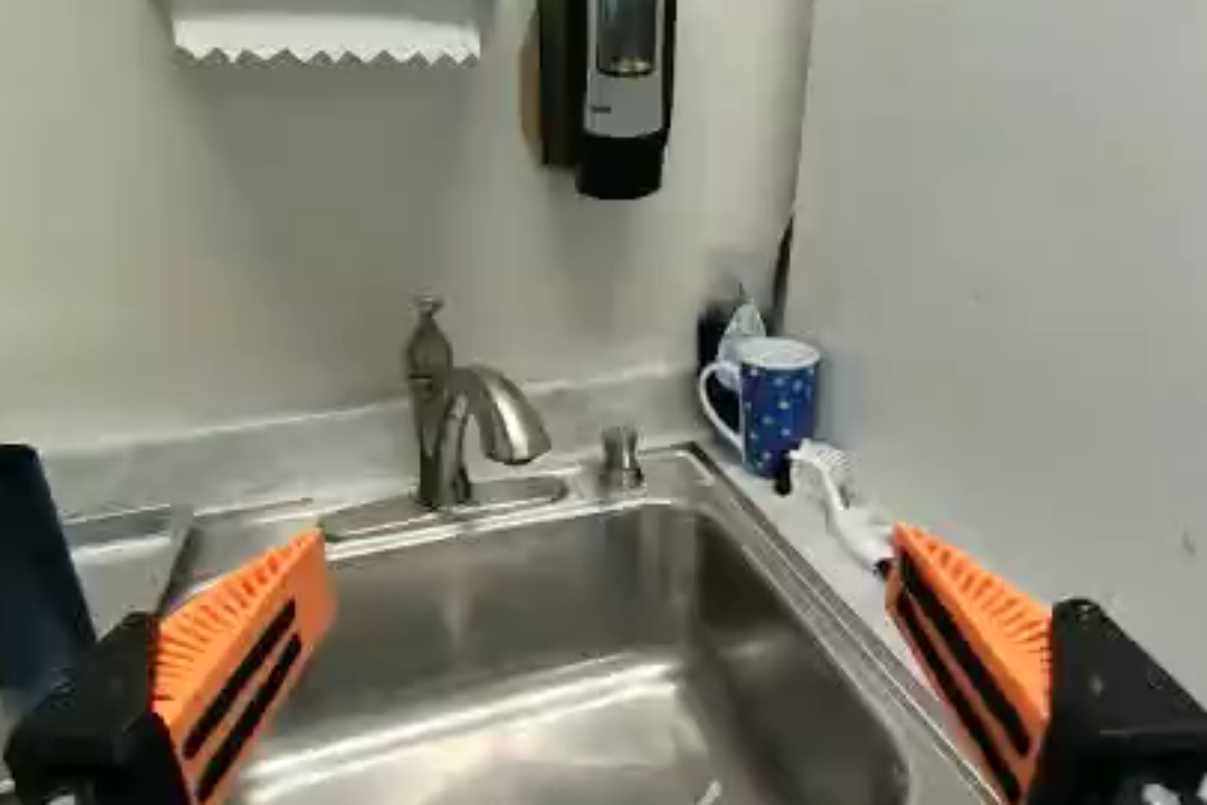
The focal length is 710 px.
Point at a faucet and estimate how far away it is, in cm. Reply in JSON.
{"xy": [451, 392], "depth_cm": 61.9}
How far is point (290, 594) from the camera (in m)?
0.163
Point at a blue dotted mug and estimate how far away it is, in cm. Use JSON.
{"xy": [776, 371], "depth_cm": 75.0}
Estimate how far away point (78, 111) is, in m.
0.617
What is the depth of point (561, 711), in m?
0.760
